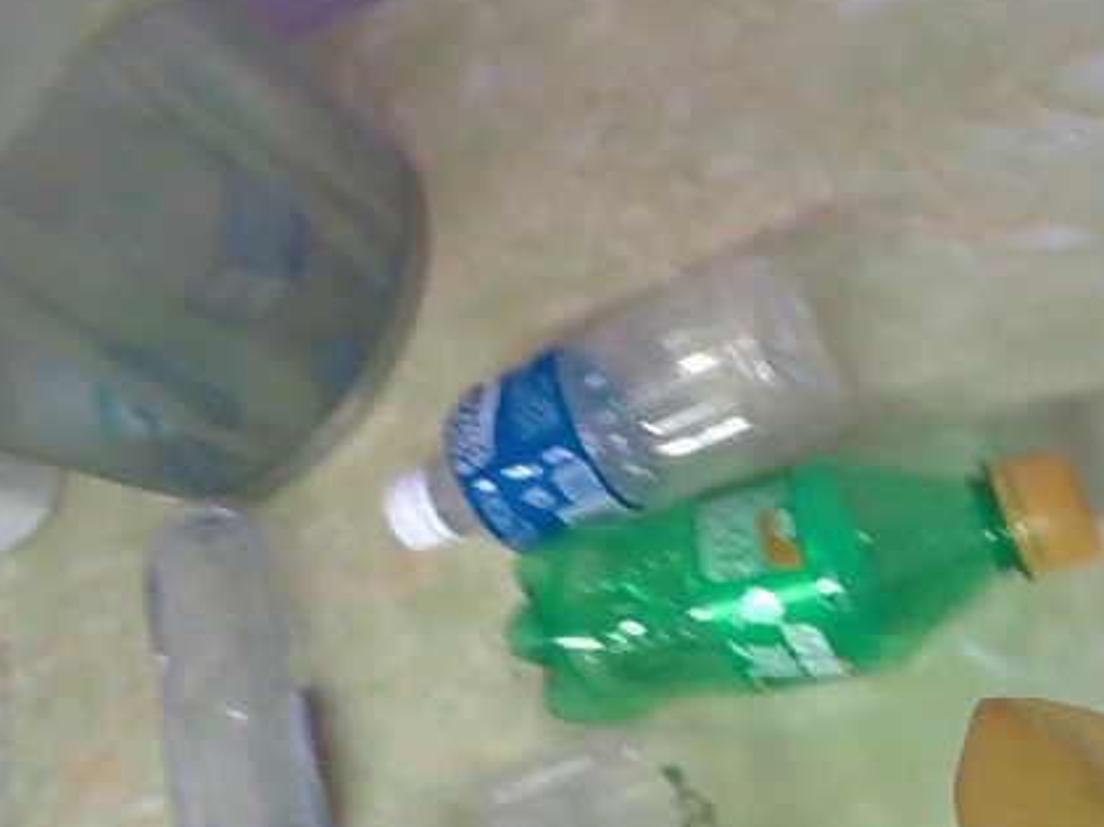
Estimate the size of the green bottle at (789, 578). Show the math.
Physical span ≈ 15.9 cm
Edges: (513, 647), (1086, 504)
Apparent span = √((1086 - 513)² + (647 - 504)²) = 591 px
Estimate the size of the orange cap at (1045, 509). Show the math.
Physical span ≈ 2.9 cm
Edges: (1024, 454), (1067, 567)
Apparent span = √((1067 - 1024)² + (567 - 454)²) = 121 px
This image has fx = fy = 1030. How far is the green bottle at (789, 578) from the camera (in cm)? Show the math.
Distance = focal length · physical span / apparent span = 1030 · 15.9 / 591 = 27.7 cm
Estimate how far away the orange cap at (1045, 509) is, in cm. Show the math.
Distance = focal length · physical span / apparent span = 1030 · 2.9 / 121 = 24.7 cm
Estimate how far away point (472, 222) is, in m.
0.472
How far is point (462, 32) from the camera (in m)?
0.528
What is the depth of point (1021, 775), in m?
0.083
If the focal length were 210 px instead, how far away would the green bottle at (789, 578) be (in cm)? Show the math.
Distance = focal length · physical span / apparent span = 210 · 15.9 / 591 = 5.6 cm
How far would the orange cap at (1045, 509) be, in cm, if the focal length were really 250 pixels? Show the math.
Distance = focal length · physical span / apparent span = 250 · 2.9 / 121 = 6.0 cm
